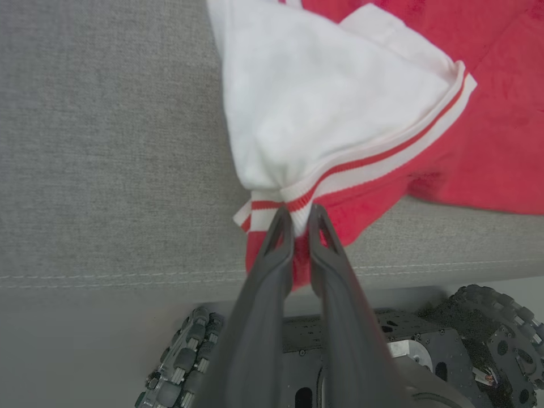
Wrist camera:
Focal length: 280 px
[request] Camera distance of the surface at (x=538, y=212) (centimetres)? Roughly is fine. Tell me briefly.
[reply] 20 cm or so.
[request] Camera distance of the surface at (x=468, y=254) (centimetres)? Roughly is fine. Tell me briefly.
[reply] 20 cm or so.
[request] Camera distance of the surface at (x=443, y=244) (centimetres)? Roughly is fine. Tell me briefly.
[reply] 19 cm or so.
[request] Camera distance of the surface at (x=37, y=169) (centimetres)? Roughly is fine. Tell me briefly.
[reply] 13 cm or so.
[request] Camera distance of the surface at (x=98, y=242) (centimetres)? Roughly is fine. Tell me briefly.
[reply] 14 cm or so.
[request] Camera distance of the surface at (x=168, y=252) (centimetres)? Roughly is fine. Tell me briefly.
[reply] 15 cm or so.
